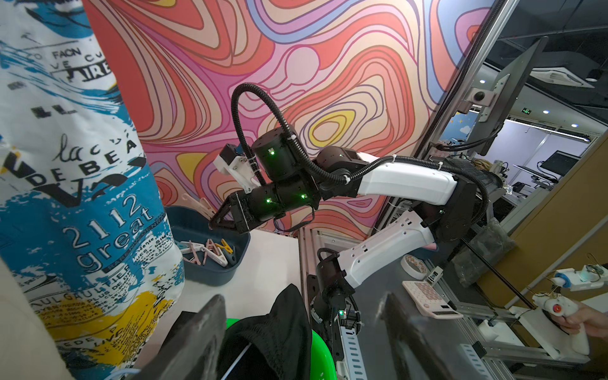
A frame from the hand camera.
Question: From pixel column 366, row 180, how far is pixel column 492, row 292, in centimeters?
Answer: 248.7 cm

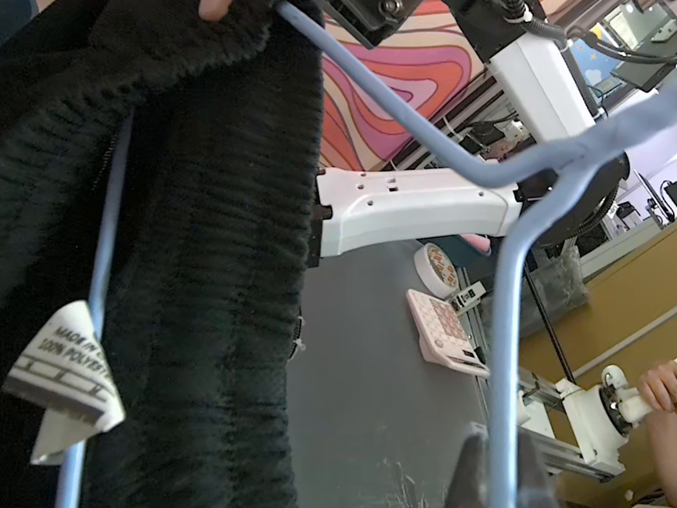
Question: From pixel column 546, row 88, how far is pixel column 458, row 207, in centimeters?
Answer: 14.3 cm

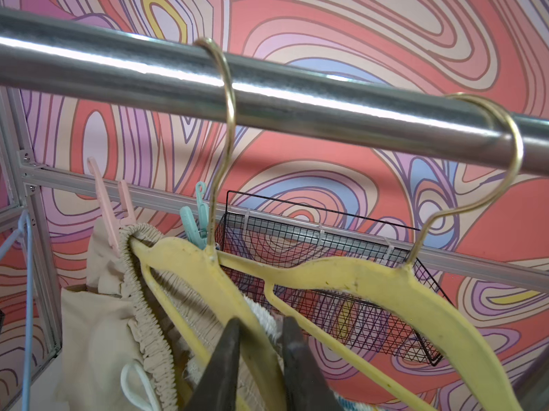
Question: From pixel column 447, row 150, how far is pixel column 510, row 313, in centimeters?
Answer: 67.4 cm

